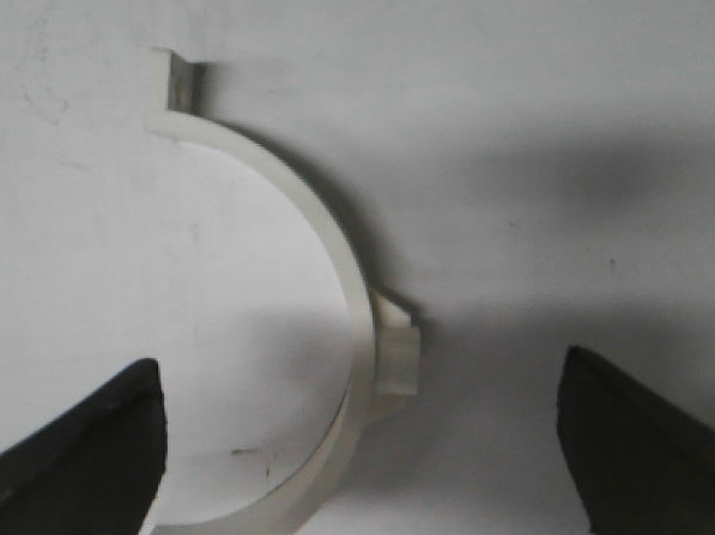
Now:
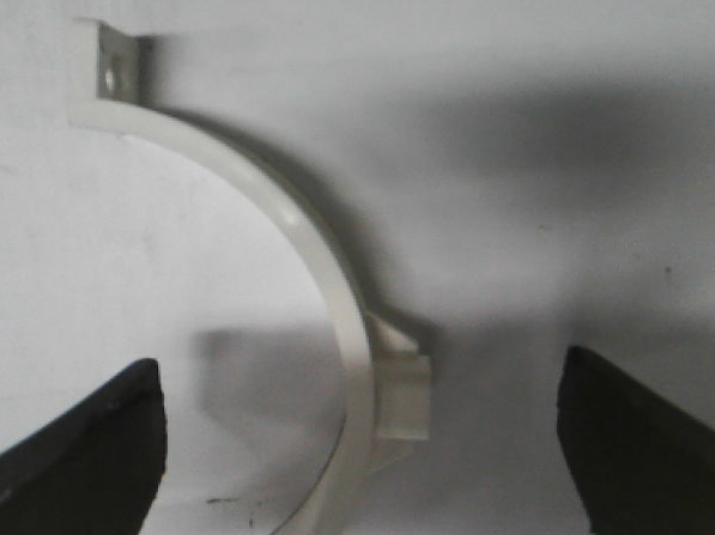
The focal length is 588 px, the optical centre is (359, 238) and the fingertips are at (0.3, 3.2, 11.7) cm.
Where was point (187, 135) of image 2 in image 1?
[236, 140]
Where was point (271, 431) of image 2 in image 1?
[288, 392]
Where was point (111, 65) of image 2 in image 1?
[176, 84]
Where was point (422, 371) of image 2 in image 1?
[413, 337]
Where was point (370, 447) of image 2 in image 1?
[370, 397]
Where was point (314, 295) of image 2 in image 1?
[328, 278]
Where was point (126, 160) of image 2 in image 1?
[179, 161]
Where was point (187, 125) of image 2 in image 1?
[236, 132]
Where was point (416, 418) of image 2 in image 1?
[407, 376]
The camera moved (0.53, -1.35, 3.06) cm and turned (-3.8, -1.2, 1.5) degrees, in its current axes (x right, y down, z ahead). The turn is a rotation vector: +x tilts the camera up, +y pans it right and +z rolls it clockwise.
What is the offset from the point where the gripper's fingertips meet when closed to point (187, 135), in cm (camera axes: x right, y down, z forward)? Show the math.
Match in image 1: (236, 140)
Lens distortion: small
Corrected for the turn = (236, 140) rotated by (3.8, 1.2, -1.5) degrees = (244, 103)
Disparity in x = 244 − 187 = 57 px
Pixels from centre = 244 − 359 = -115 px
Depth = (focal length × move right − pixels from centre × move ahead) ÷ disparity = (588 × 0.53 − (-115) × 3.06) ÷ 57 = (311.64 − (-351.9)) ÷ 57 = 663.54 ÷ 57 = 11.6 cm
Right of the camera = (x − centre x) × depth ÷ focal length = (187 − 359) × 11.6 ÷ 588 = -3.4 cm
Down from the camera = (y − centre y) × depth ÷ focal length = (135 − 238) × 11.6 ÷ 588 = -2.0 cm
Offset = (right, down, depth) − fingertips = (-3.4, -2.0, 11.6) − (0.3, 3.2, 11.7) = (-3.7, -5.2, -0.1) cm
Would closing now pinch that exact spot? no
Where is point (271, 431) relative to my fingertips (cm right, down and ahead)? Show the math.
Match in image 1: (288, 392)
Lens distortion: small
Corrected for the turn = (288, 392) rotated by (3.8, 1.2, -1.5) degrees = (305, 352)
Disparity in y = 352 − 431 = -79 px
Pixels from centre = 352 − 238 = 114 px
Depth = (focal length × move down − pixels from centre × move ahead) ÷ disparity = (588 × (-1.35) − 114 × 3.06) ÷ (-79) = (-793.8 − 348.84) ÷ (-79) = -1142.64 ÷ (-79) = 14.5 cm
Right of the camera = (x − centre x) × depth ÷ focal length = (271 − 359) × 14.5 ÷ 588 = -2.2 cm
Down from the camera = (y − centre y) × depth ÷ focal length = (431 − 238) × 14.5 ÷ 588 = 4.8 cm
Offset = (right, down, depth) − fingertips = (-2.2, 4.8, 14.5) − (0.3, 3.2, 11.7) = (-2.5, 1.6, 2.8) cm
Would closing now pinch that exact spot? no
